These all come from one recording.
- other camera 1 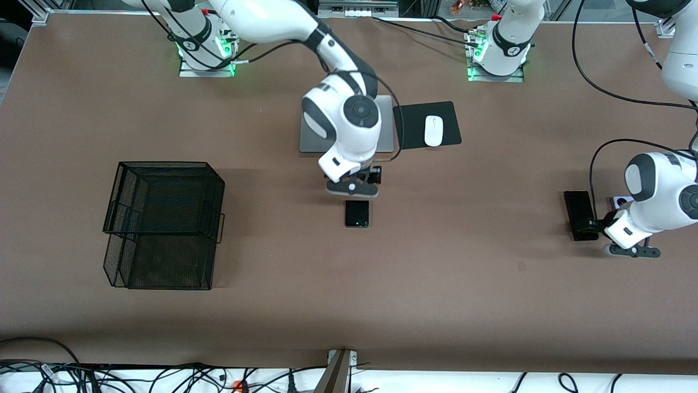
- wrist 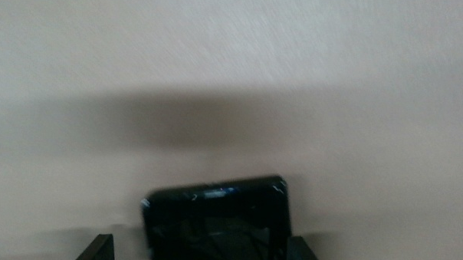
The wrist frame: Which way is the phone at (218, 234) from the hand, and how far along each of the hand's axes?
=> right: 0.009 m, up: 0.014 m, back: 0.020 m
